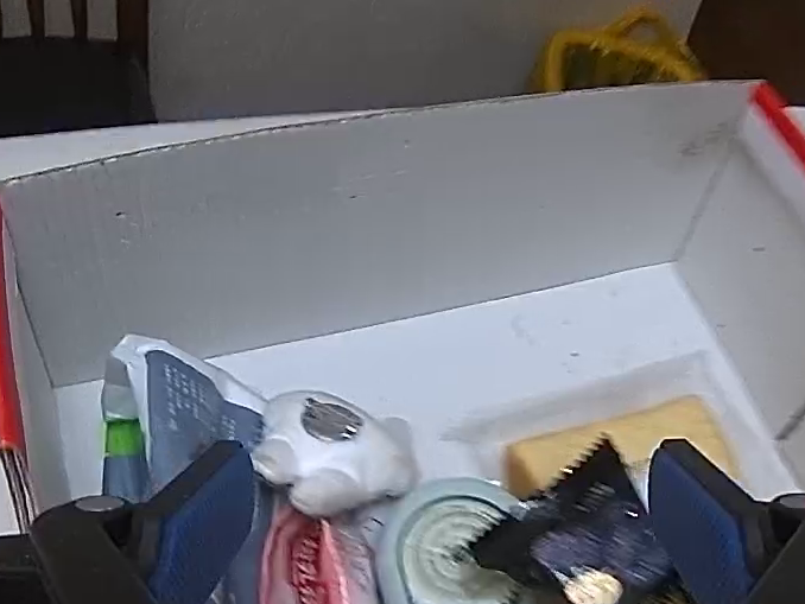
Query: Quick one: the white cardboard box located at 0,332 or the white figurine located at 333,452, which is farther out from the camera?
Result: white figurine
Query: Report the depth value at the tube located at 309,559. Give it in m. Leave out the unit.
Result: 0.249
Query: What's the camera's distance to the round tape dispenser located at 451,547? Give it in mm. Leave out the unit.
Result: 261
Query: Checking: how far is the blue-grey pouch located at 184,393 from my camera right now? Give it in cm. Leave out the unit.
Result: 25.5
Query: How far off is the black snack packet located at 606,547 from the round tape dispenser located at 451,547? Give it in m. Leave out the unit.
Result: 0.051
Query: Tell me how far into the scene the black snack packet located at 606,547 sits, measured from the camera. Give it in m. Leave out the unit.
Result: 0.235
